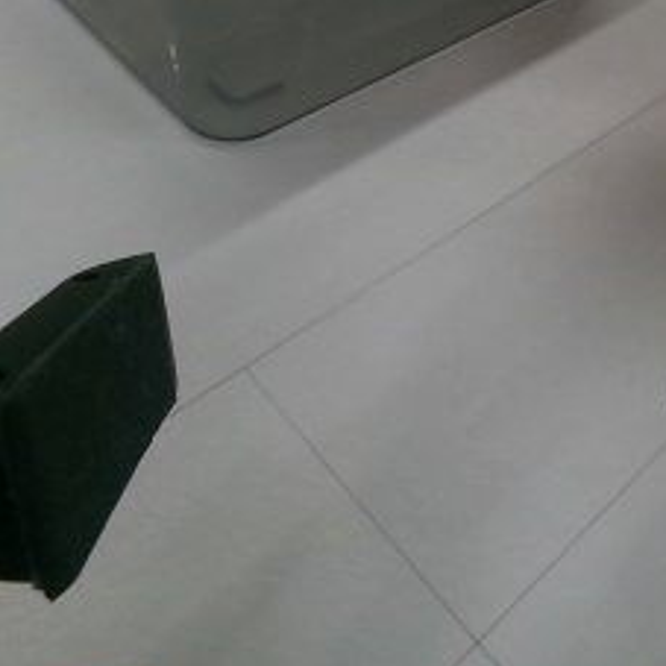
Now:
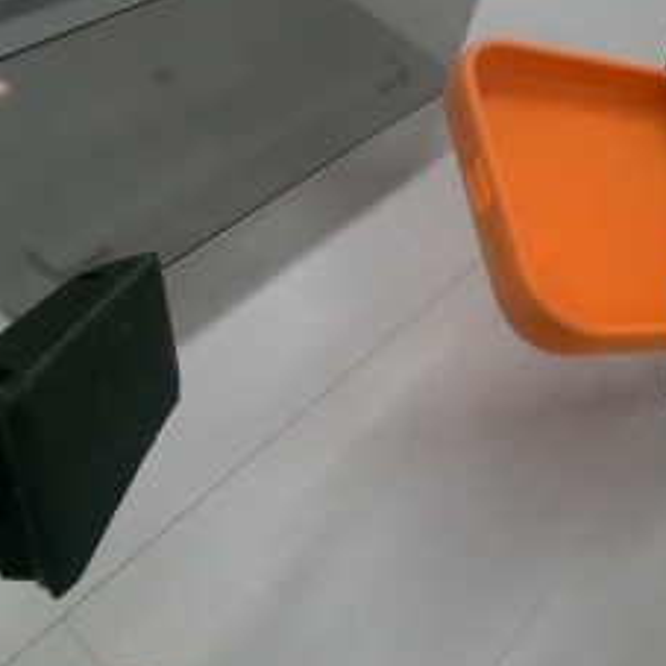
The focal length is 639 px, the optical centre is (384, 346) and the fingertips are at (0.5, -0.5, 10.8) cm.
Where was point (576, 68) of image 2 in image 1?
out of view
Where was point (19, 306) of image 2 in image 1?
[205, 124]
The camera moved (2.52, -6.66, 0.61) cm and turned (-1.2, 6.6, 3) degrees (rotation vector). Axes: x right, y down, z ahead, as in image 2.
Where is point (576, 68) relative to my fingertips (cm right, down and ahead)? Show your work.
In image 1: out of view, so can't triangulate
Depth by eye ≈ 15.7 cm
Right of the camera = (x − centre x) × depth ÷ focal length = (576 − 384) × 15.7 ÷ 639 = 4.7 cm
Down from the camera = (y − centre y) × depth ÷ focal length = (68 − 346) × 15.7 ÷ 639 = -6.8 cm
Offset = (right, down, depth) − fingertips = (4.7, -6.8, 15.7) − (0.5, -0.5, 10.8) = (4.2, -6.3, 4.9) cm
If I closed now, would that point be between the fingertips? no
